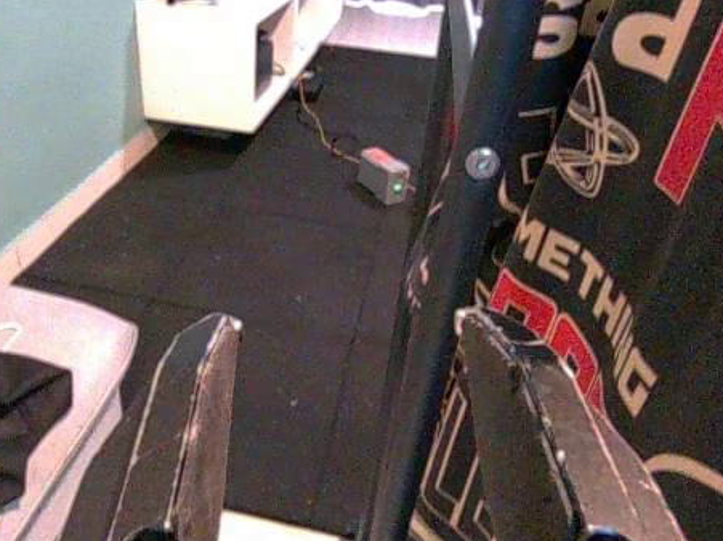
The red-lettered shirt @ (696, 159) or the spot at pixel (617, 498): which one is farther away from the camera? Answer: That would be the red-lettered shirt @ (696, 159).
What distance is the spot at pixel (210, 338) from the camera at? Measure in mm. Answer: 93 millimetres or so.
does the spot at pixel (121, 370) exceed 1000 millimetres in distance from the camera
Answer yes or no. Answer: no
I want to know how far the spot at pixel (717, 135) is from the camera. Measure in mm. Answer: Roughly 188 millimetres from the viewpoint.
